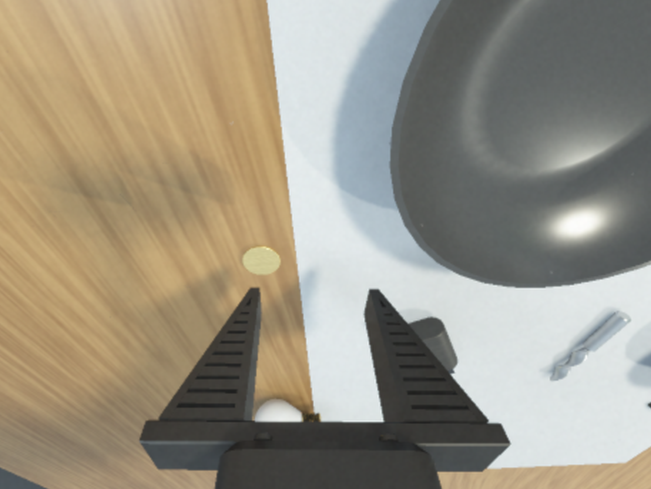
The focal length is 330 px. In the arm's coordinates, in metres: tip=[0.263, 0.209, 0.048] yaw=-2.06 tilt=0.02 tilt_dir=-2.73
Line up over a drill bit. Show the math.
Drill bit: pixel (593, 344)
Going straight down, the gripper lands at: (308, 235)
Error right in the image ≈ 0.207 m
Error up in the image ≈ -0.094 m
Image right, in the arm's axes = (cos(yaw), sin(yaw)) = (cos(-2.06), sin(-2.06)) = (-0.470, -0.883)
Image up, in the arm's axes = (-sin(yaw), cos(yaw)) = (0.883, -0.470)
Move = error right × image right + error up × image up = 0.207 × (-0.470, -0.883) + (-0.094) × (0.883, -0.470) = (-0.180, -0.139) m
Goal = tip + move = (0.263, 0.209) + (-0.180, -0.139) = (0.083, 0.070) m
Length of the move = √((-0.180)² + (-0.139)²) = 0.227 m
Lined up before moving (within 0.02 m)? 0.227 ≥ 0.02, so no
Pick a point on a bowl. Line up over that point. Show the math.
Bowl: pixel (534, 121)
Going straight down, the gripper lands at: (308, 235)
Error right in the image ≈ 0.091 m
Error up in the image ≈ 0.065 m
Image right, in the arm's axes = (cos(yaw), sin(yaw)) = (cos(-2.06), sin(-2.06)) = (-0.470, -0.883)
Image up, in the arm's axes = (-sin(yaw), cos(yaw)) = (0.883, -0.470)
Move = error right × image right + error up × image up = 0.091 × (-0.470, -0.883) + 0.065 × (0.883, -0.470) = (0.015, -0.111) m
Goal = tip + move = (0.263, 0.209) + (0.015, -0.111) = (0.278, 0.098) m
Length of the move = √(0.015² + (-0.111)²) = 0.112 m
Lined up before moving (within 0.02 m)? 0.112 ≥ 0.02, so no
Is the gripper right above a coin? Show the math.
Coin: pixel (261, 260)
Going straight down, the gripper lands at: (308, 235)
Error right in the image ≈ -0.027 m
Error up in the image ≈ -0.018 m
Image right, in the arm's axes = (cos(yaw), sin(yaw)) = (cos(-2.06), sin(-2.06)) = (-0.470, -0.883)
Image up, in the arm's axes = (-sin(yaw), cos(yaw)) = (0.883, -0.470)
Move = error right × image right + error up × image up = -0.027 × (-0.470, -0.883) + (-0.018) × (0.883, -0.470) = (-0.003, 0.032) m
Goal = tip + move = (0.263, 0.209) + (-0.003, 0.032) = (0.260, 0.241) m
Length of the move = √((-0.003)² + 0.032²) = 0.032 m
Lined up (within 0.02 m)? 0.032 ≥ 0.02, so no
